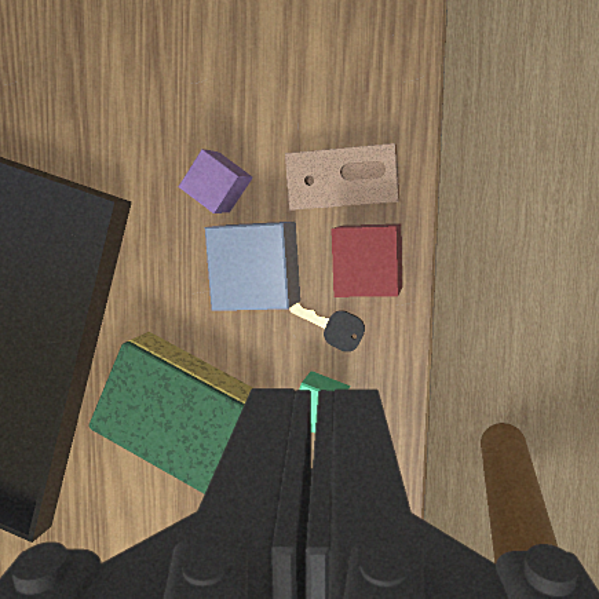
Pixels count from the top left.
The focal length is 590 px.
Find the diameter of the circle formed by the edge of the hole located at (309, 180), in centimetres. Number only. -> 0.7
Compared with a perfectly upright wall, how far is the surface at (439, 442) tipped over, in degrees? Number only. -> 90
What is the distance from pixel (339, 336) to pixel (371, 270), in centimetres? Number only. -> 7.0
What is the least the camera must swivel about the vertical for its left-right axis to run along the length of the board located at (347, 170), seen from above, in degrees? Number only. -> 5
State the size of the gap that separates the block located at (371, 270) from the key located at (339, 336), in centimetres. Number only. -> 1.6
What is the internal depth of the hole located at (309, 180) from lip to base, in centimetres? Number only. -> 1.1
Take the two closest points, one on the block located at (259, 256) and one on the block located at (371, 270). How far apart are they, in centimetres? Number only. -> 3.3
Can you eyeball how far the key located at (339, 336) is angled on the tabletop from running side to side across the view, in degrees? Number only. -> 24
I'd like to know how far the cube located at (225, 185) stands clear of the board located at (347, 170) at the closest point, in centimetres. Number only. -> 2.8
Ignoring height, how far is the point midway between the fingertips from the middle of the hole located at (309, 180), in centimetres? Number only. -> 9.1
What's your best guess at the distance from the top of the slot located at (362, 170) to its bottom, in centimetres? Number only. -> 0.7
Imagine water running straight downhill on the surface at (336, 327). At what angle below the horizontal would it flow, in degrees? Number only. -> 0
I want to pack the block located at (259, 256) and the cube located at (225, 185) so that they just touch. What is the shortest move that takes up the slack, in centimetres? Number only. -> 0.9
